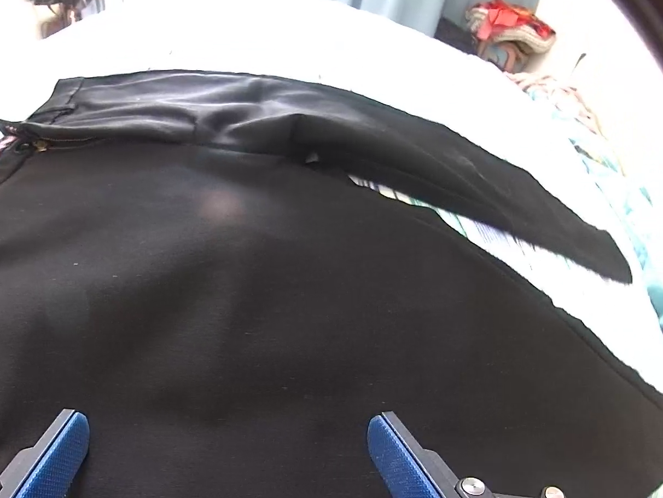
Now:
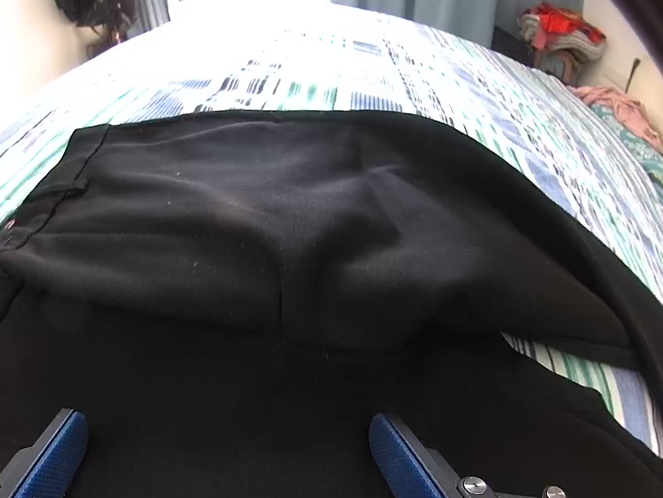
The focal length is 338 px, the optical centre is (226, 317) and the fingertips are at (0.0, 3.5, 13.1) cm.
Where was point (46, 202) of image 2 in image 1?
[47, 115]
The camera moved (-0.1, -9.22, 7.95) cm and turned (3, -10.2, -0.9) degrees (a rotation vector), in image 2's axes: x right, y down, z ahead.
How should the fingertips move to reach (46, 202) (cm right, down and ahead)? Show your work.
Match in image 1: (47, 115)
Lens distortion: too large to triangulate
Estimated depth ≈ 16.7 cm
Right of the camera ≈ -10.4 cm
Down from the camera ≈ -6.6 cm
Offset = (right, down, depth) - fingertips = (-10.4, -6.6, 16.7) - (0.0, 3.5, 13.1) = (-10.4, -10.1, 3.6) cm
Between the fingers? no
